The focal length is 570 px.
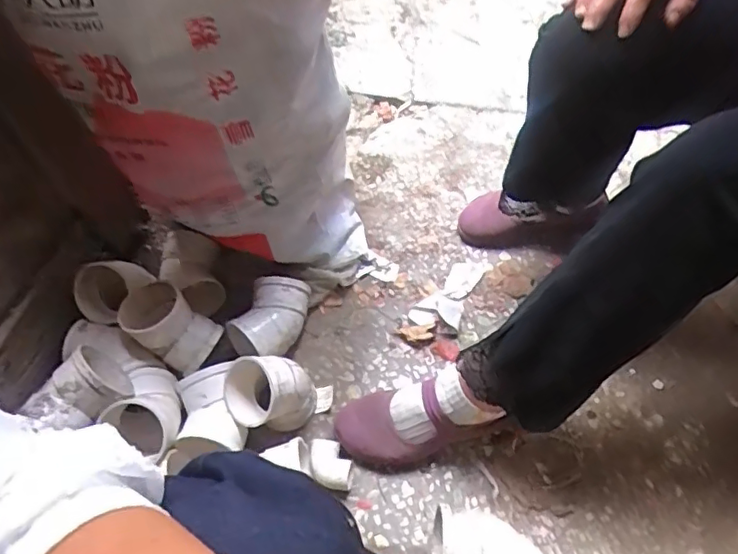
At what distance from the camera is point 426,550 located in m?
0.66

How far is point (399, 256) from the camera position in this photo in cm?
91.0

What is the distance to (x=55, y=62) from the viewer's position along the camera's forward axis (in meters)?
0.55

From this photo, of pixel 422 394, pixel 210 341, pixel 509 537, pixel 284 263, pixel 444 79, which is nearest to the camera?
pixel 509 537

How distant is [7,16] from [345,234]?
19.61 inches

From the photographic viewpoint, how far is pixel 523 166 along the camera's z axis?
727mm

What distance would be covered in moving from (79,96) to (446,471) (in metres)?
0.59

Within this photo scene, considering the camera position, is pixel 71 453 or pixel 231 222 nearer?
pixel 71 453

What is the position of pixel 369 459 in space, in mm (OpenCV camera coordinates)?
(1, 229, 716)

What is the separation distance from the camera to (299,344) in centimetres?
81.3

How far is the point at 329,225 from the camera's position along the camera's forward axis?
865 millimetres

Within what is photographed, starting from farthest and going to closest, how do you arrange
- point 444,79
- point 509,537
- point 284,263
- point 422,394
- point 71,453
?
1. point 444,79
2. point 284,263
3. point 422,394
4. point 509,537
5. point 71,453

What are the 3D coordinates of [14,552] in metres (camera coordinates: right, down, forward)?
(-0.127, 0.099, 0.205)

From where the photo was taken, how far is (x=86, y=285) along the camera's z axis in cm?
74.1

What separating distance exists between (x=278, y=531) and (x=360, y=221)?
70.3cm

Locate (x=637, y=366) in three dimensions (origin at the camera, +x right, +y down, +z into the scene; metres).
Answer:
(0.361, 0.120, 0.769)

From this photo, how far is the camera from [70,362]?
0.65 m

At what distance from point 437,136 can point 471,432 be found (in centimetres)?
58.0

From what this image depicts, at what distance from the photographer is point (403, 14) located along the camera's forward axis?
51.91 inches

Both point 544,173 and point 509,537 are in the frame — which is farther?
point 544,173

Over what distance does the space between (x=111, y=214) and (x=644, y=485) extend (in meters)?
0.80

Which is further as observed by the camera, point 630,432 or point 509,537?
point 630,432

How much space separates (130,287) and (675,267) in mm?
631
